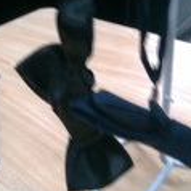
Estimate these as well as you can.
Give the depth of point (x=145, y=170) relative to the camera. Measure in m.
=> 0.313 m
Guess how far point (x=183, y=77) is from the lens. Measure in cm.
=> 43.8 cm
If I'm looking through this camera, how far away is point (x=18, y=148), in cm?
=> 34.6 cm
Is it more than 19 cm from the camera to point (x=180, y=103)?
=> yep
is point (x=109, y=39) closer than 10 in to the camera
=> nope
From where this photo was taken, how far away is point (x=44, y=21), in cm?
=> 61.7 cm
